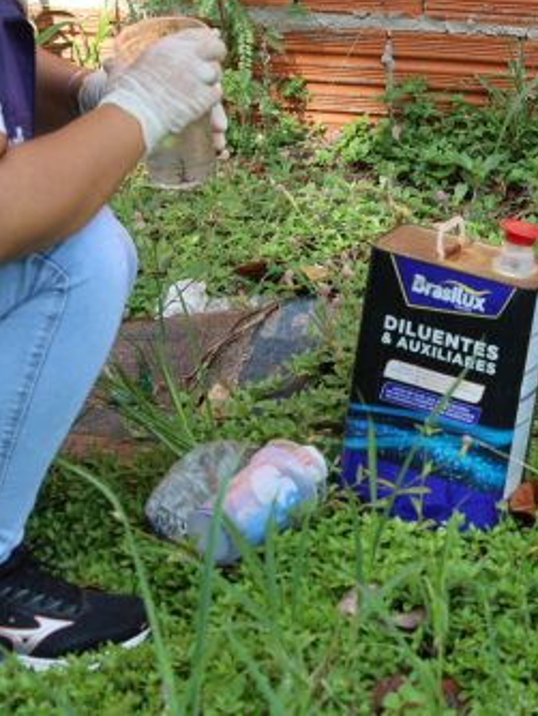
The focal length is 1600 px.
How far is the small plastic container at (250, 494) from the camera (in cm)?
226.8
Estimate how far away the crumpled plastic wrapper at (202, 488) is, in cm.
233.2
